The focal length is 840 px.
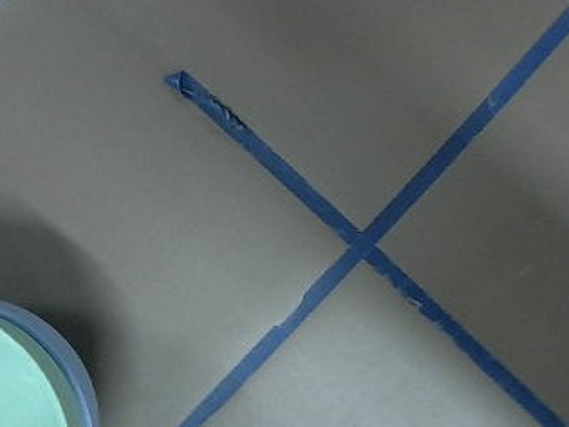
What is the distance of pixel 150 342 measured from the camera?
46.2cm

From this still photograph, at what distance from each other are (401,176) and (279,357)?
11.9 cm

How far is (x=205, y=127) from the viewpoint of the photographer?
1.472 feet

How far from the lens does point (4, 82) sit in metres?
0.452

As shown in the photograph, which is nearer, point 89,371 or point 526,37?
point 526,37

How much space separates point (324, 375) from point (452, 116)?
0.156 meters

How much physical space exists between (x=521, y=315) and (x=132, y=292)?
21.1cm

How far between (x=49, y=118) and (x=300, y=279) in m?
0.160

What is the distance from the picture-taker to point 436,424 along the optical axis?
0.457m

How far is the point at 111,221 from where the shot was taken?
17.97 inches

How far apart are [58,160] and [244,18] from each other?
0.412 feet

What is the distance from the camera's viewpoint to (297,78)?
444mm

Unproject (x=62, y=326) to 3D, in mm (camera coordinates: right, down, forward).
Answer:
(-122, 62, 465)

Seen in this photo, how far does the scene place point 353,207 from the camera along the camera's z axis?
0.448 meters

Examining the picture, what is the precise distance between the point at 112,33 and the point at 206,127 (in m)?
0.070

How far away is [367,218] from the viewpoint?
1.472 ft

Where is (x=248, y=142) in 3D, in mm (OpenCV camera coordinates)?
(-19, -38, 448)

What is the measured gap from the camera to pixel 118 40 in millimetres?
447

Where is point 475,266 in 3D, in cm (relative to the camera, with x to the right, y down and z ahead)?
(10.3, 2.9, 44.8)
